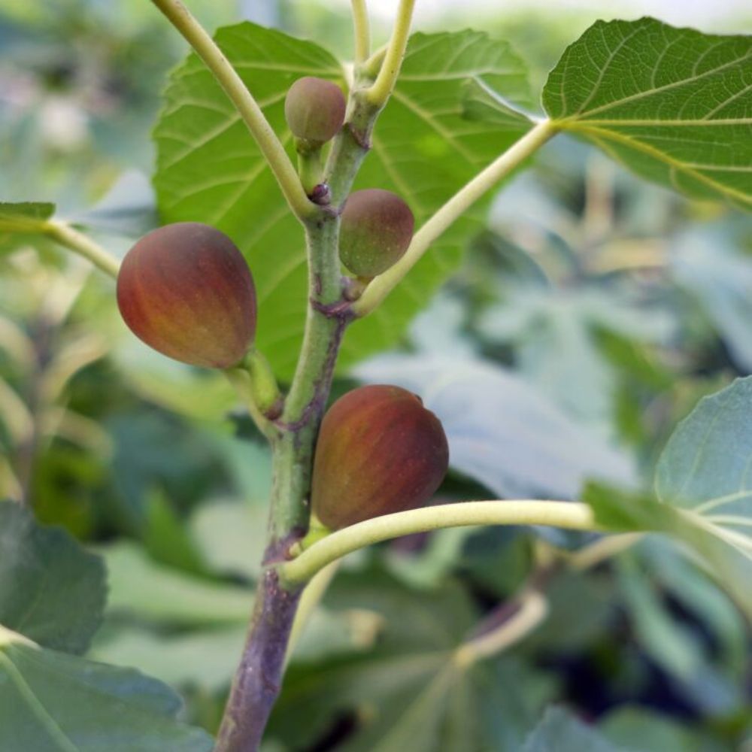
range to the lobed leaf located at x=392, y=164 ... 19.1 inches.
lens-to-surface at x=429, y=98 distance ... 18.1 inches.
the green stem located at x=435, y=523 distance from viewpoint ... 13.6 inches.
distance the lobed leaf located at x=392, y=164 to the green stem located at x=435, y=523 ... 7.0 inches.
farther of the surface at x=348, y=410 and the surface at x=310, y=57 ... The surface at x=310, y=57.
viewer distance to the surface at x=25, y=529 ... 16.2 inches.
the surface at x=429, y=98 ↔ the surface at x=310, y=57 distance ... 1.7 inches.
